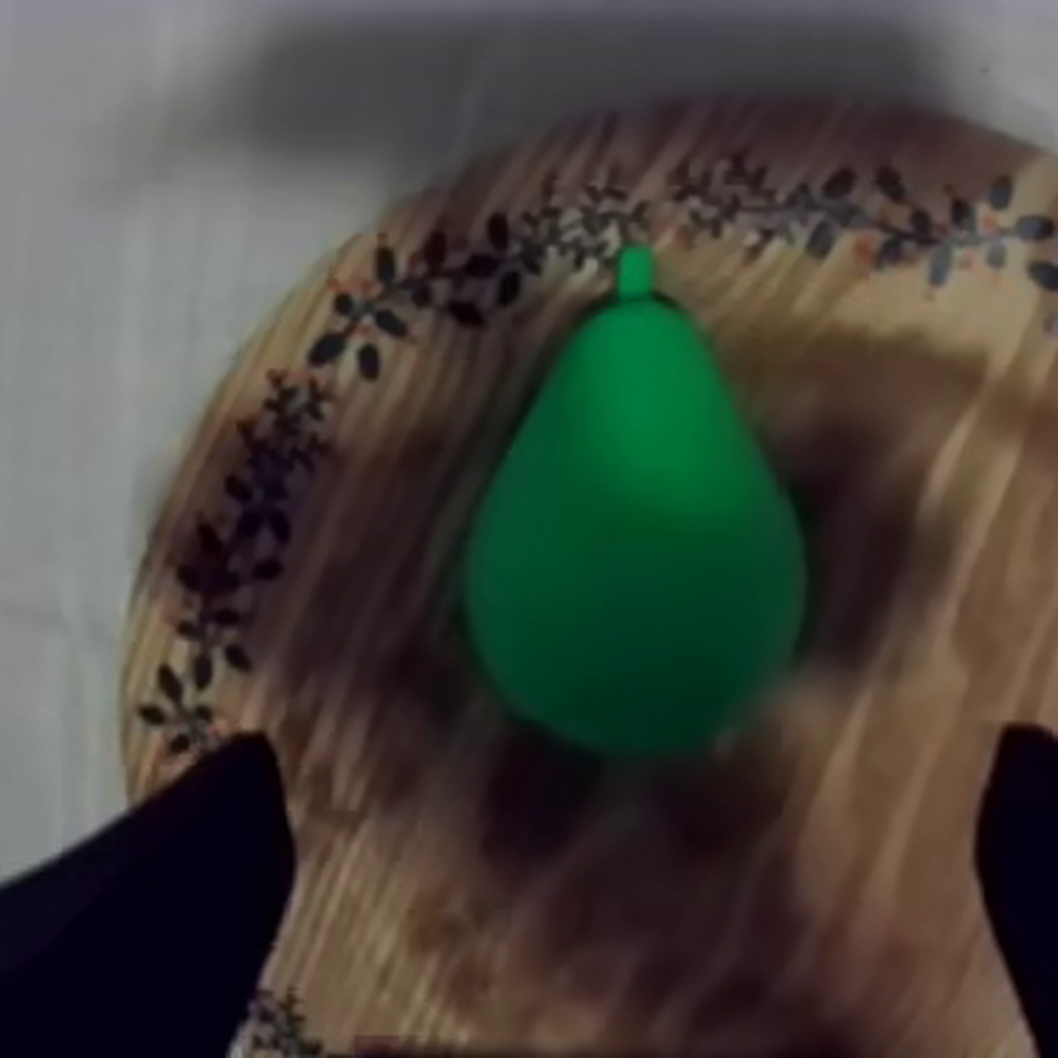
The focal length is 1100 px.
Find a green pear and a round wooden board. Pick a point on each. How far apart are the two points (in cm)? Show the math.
Green pear: pixel (637, 541), depth ≈ 17.9 cm
Round wooden board: pixel (1036, 409), depth ≈ 21.8 cm
Difference in the image plane ≈ 8.5 cm
Depth difference = 21.8 - 17.9 = 3.9 cm
Total distance = √(difference in the image plane² + depth difference²) = √(8.5² + 3.9²) = 9.4 cm
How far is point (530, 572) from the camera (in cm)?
18.2
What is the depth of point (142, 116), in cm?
21.5
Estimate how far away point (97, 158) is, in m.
0.217
